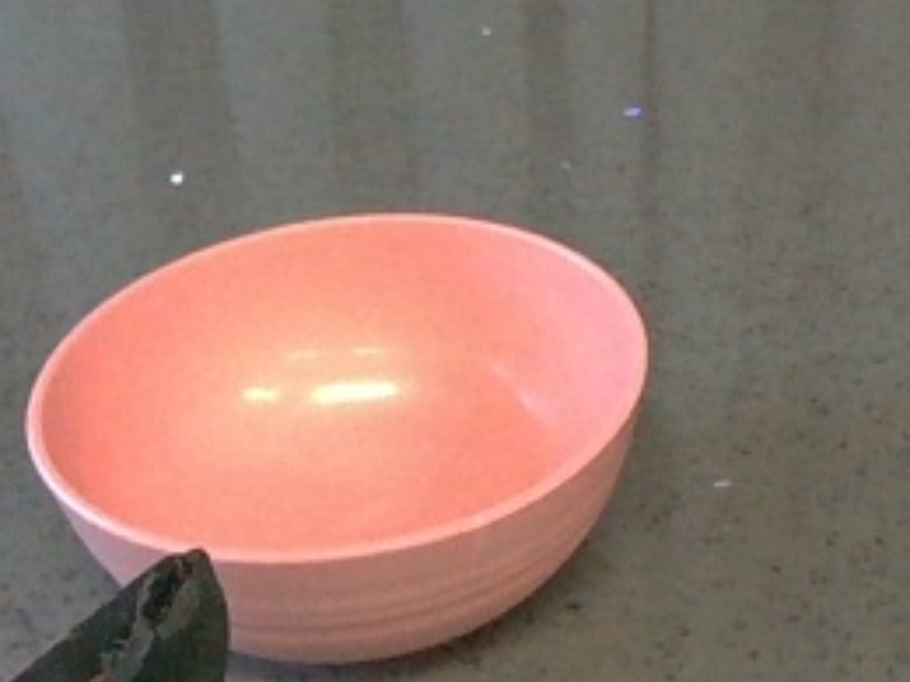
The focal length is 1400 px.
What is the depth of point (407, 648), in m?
0.285
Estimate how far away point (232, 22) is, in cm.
64.8
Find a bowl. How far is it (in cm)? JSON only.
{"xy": [376, 410], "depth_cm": 37.7}
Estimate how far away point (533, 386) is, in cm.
36.4
